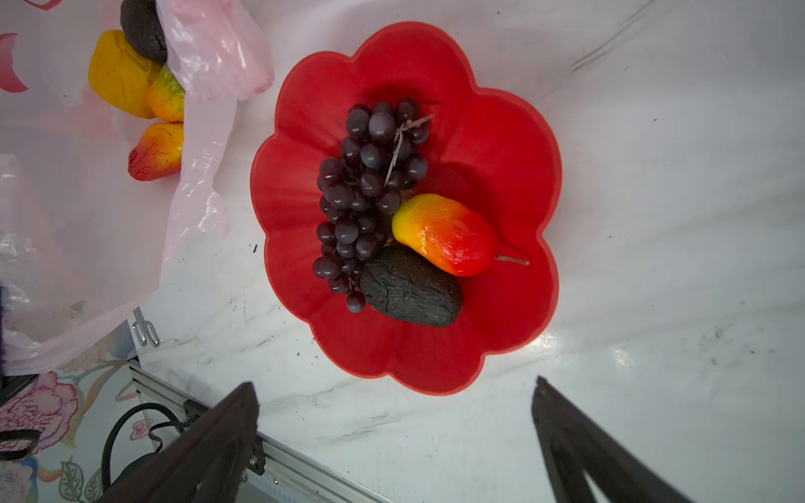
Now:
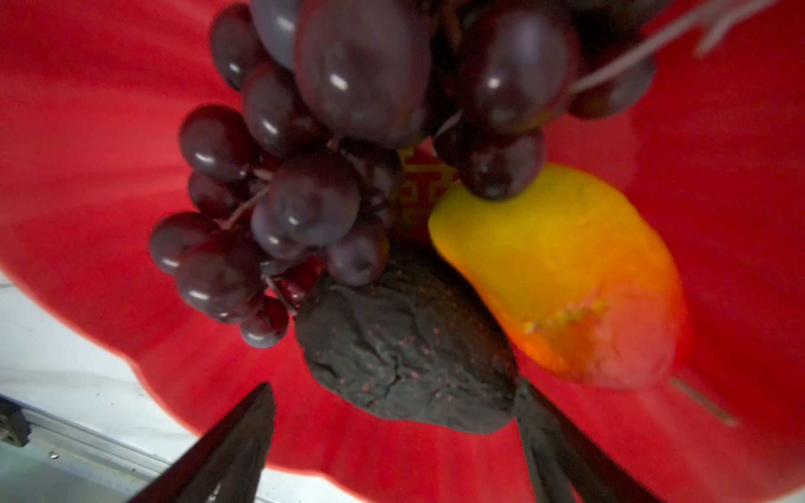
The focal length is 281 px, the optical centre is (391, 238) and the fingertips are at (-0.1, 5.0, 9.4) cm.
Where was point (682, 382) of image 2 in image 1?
[503, 255]
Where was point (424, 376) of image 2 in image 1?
[395, 287]
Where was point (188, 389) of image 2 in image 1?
[328, 335]
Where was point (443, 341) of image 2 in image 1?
[397, 273]
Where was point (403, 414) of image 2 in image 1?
[396, 310]
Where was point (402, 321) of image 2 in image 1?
[383, 268]
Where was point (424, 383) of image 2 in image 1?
[397, 291]
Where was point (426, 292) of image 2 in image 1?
[393, 258]
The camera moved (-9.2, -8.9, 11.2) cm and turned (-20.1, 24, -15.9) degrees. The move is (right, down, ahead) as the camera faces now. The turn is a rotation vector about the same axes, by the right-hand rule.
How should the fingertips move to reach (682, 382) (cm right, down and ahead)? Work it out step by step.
In image 1: (503, 255)
Lens distortion: small
Corrected for the turn = (503, 255) rotated by (20.1, -24, 15.9) degrees = (387, 169)
Shift in x = 387 - 682 = -295 px
Pixels from centre = 387 - 391 = -4 px
Depth = (focal length × move right - pixels from centre × move ahead) / shift = (281 × (-9.2) - (-4) × 11.2) / (-295) = (-2585.2 - (-44.8)) / (-295) = -2540.4 / (-295) = 8.6 cm
Right of the camera ≈ 9.0 cm
Down from the camera ≈ 4.2 cm
From the fingertips = (right, down, depth) - fingertips = (9.0, 4.2, 8.6) - (-0.1, 5.0, 9.4) = (9.1, -0.8, -0.8) cm
Would closing now pinch that exact spot? no
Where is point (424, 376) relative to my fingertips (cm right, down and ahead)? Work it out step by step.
In image 1: (395, 287)
Lens distortion: small
Corrected for the turn = (395, 287) rotated by (20.1, -24, 15.9) degrees = (270, 168)
Shift in y = 168 - 376 = -208 px
Pixels from centre = 168 - 238 = -70 px
Depth = (focal length × move down - pixels from centre × move ahead) / shift = (281 × (-8.9) - (-70) × 11.2) / (-208) = (-2500.9 - (-784)) / (-208) = -1716.9 / (-208) = 8.3 cm
Right of the camera ≈ 1.0 cm
Down from the camera ≈ 3.8 cm
From the fingertips = (right, down, depth) - fingertips = (1.0, 3.8, 8.3) - (-0.1, 5.0, 9.4) = (1.1, -1.2, -1.1) cm
Would closing now pinch that exact spot? maybe
